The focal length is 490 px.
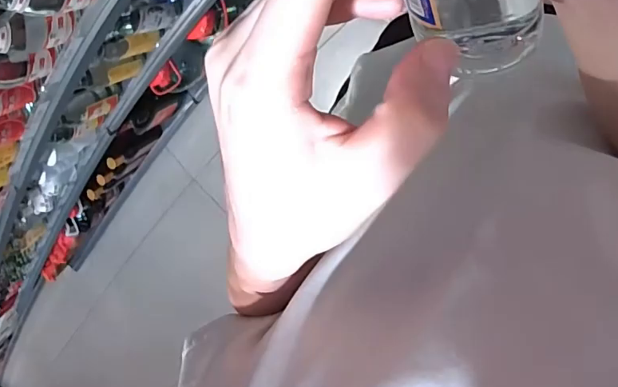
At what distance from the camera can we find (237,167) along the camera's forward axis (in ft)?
0.645

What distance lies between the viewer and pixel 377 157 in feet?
0.545

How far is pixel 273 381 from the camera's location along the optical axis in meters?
0.258

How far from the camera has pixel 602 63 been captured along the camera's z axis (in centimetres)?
21.5

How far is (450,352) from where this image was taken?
19.9cm
